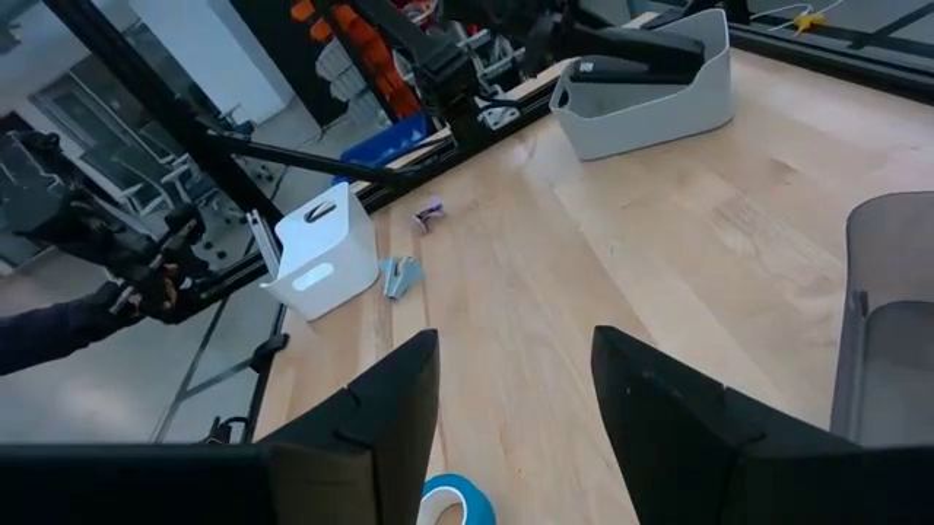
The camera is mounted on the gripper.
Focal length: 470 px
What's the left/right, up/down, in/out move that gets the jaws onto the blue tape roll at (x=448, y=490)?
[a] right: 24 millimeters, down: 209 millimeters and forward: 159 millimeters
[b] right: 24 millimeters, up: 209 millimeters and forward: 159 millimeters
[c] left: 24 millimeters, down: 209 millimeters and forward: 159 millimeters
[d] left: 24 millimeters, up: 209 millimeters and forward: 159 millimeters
[c] left: 24 millimeters, down: 209 millimeters and forward: 159 millimeters
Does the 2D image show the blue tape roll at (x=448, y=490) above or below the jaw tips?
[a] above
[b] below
[b] below
